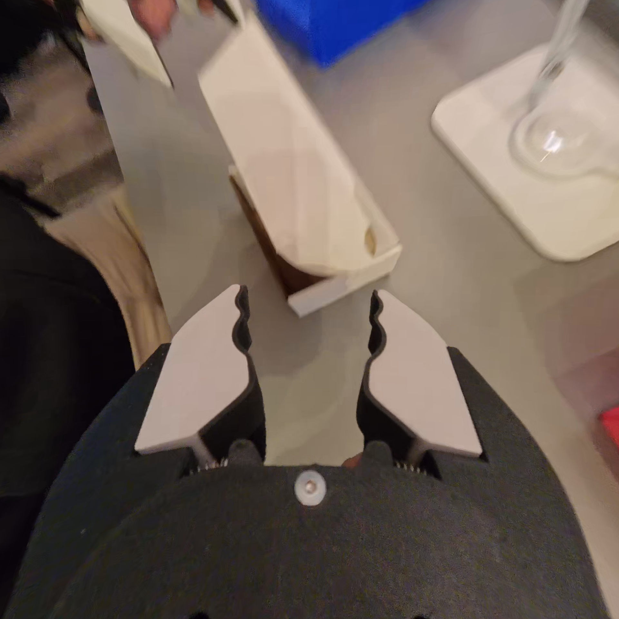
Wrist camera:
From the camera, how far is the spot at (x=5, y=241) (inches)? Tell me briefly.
Roughly 8.7 inches.
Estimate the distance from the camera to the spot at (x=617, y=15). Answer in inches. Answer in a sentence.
The camera is 11.6 inches from the spot at (x=617, y=15).
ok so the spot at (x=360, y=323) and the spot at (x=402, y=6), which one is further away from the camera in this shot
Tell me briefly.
Probably the spot at (x=402, y=6).
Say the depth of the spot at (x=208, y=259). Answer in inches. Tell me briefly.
Looks like 11.9 inches.
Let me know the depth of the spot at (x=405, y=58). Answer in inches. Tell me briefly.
Around 12.9 inches.
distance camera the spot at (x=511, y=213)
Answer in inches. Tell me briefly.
About 10.2 inches from the camera.
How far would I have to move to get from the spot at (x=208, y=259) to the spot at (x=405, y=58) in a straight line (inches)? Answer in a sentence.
The distance is about 13.9 inches.
